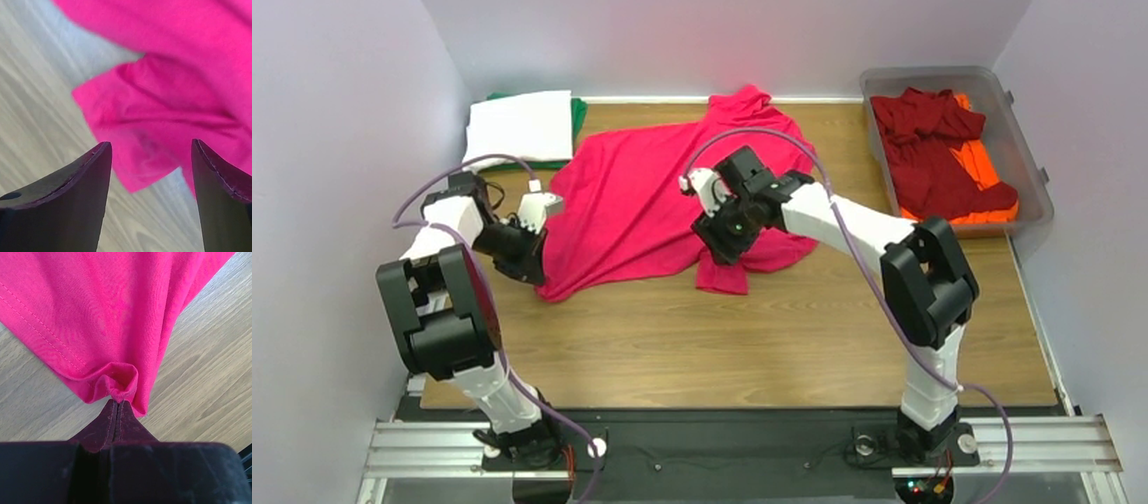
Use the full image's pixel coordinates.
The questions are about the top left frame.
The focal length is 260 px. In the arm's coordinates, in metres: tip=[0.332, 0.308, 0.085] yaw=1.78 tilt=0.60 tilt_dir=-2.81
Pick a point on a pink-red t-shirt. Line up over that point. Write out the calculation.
Pink-red t-shirt: pixel (152, 123)
Where the gripper would land: (157, 123)
Gap right in the picture ≈ -0.004 m
Gap up in the picture ≈ 0.000 m
Picture right, in the arm's axes = (cos(yaw), sin(yaw)) = (cos(1.78), sin(1.78)) = (-0.208, 0.978)
Picture up, in the arm's axes = (-sin(yaw), cos(yaw)) = (-0.978, -0.208)
Move = gap right × picture right + gap up × picture up = -0.004 × (-0.208, 0.978) + 0.000 × (-0.978, -0.208) = (0.001, -0.004) m
New position = tip + move = (0.332, 0.308) + (0.001, -0.004) = (0.333, 0.304) m
Distance to move = √(0.001² + (-0.004)²) = 0.004 m
Lined up to begin with (within 0.02 m)? 0.004 < 0.02, so yes
